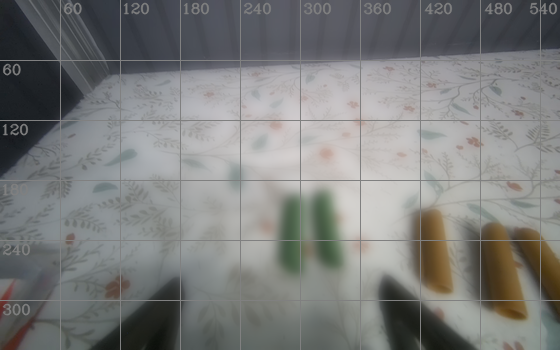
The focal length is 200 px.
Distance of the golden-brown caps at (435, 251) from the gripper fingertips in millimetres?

112 millimeters

